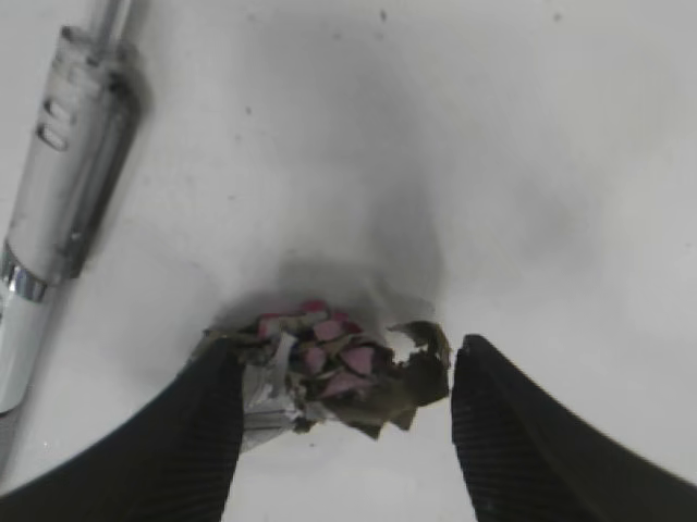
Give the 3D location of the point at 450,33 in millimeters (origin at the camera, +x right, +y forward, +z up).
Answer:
(19, 103, 40)

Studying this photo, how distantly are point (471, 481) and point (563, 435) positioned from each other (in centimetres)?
3.5

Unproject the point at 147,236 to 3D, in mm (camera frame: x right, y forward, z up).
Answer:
(-43, 115, 1)

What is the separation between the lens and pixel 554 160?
0.117 m

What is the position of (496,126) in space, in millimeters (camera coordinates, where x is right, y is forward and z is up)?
(30, 112, 24)

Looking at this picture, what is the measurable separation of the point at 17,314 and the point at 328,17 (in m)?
0.085

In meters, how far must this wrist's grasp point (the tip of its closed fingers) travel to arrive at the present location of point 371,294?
0.015

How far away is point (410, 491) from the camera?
0.522ft

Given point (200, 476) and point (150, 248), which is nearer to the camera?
point (200, 476)

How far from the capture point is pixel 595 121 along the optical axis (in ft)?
0.374

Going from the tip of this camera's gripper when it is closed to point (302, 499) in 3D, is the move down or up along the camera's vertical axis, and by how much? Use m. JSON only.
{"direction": "down", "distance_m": 0.050}

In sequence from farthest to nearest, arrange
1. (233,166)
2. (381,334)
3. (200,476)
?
(381,334)
(233,166)
(200,476)

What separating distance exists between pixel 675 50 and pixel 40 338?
14.6cm

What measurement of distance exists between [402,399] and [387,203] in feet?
0.139

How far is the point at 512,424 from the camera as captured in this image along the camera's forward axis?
8.3 cm

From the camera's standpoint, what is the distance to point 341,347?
0.117m

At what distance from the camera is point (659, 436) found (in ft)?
0.525

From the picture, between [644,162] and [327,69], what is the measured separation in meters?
0.073

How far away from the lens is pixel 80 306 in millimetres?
120

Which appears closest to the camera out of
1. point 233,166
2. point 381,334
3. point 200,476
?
point 200,476

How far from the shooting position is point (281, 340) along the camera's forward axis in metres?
0.116

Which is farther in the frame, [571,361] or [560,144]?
[571,361]

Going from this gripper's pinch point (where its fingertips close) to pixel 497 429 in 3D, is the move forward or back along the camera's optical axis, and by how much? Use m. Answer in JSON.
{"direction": "back", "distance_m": 0.031}

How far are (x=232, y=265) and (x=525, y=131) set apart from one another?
0.070 m

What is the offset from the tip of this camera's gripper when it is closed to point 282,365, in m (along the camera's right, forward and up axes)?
(-0.013, -0.006, -0.002)

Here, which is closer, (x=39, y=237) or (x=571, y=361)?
(x=39, y=237)

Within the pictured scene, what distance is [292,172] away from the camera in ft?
0.367
